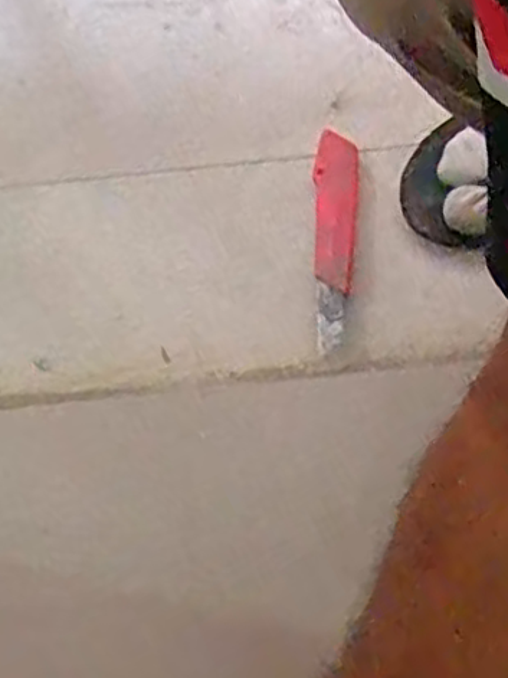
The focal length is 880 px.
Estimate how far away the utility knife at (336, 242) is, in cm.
65.7
